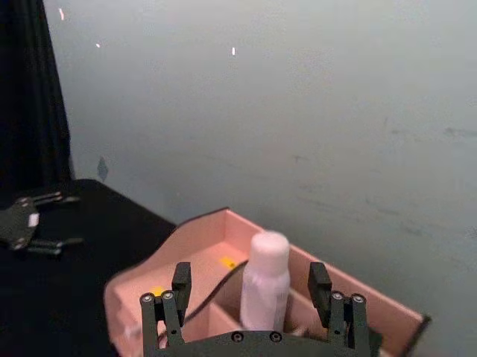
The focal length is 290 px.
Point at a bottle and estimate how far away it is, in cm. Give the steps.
Pixel: (265, 285)
Edges: (243, 279), (289, 283)
Apparent size = sqrt((289 - 243)^2 + (283 - 279)^2) = 46 px
Physical size ≈ 4.2 cm
Depth = focal length * physical size / apparent size = 290 * 4.2 / 46 = 26.5 cm
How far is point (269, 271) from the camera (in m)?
0.255
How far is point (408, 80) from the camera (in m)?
0.308
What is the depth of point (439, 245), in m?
0.328
